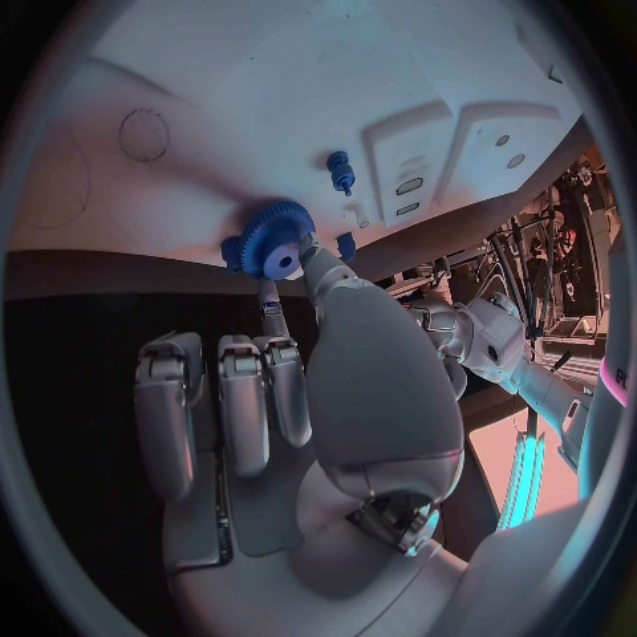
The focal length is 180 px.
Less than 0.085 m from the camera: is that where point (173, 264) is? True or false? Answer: False.
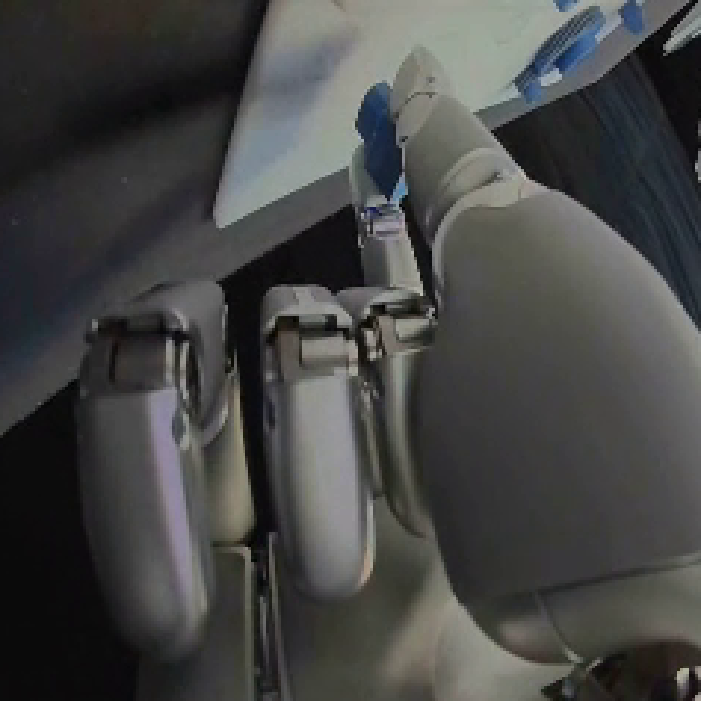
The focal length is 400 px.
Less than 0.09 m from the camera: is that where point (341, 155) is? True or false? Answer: False.
